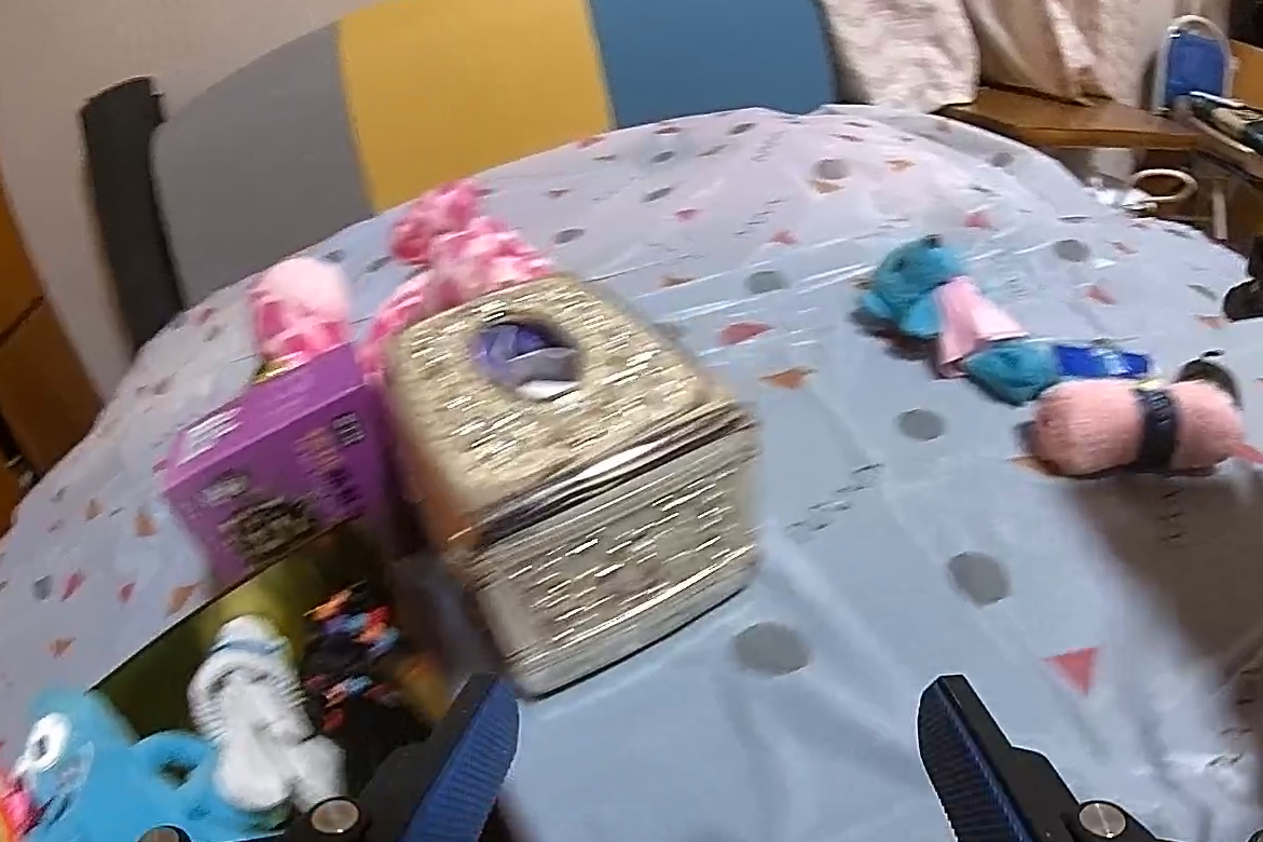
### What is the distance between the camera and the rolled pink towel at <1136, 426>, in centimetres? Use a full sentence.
The distance between the lens and the rolled pink towel at <1136, 426> is 29.6 cm.

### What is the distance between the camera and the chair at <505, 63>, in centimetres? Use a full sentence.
The distance between the lens and the chair at <505, 63> is 75.7 cm.

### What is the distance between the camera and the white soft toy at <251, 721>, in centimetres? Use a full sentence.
The distance between the lens and the white soft toy at <251, 721> is 20.2 cm.

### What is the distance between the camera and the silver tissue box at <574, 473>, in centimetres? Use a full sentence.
The distance between the lens and the silver tissue box at <574, 473> is 20.3 cm.

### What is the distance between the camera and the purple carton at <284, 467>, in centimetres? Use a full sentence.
The distance between the lens and the purple carton at <284, 467> is 25.6 cm.

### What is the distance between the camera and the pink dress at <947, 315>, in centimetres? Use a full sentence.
The distance between the lens and the pink dress at <947, 315> is 38.5 cm.

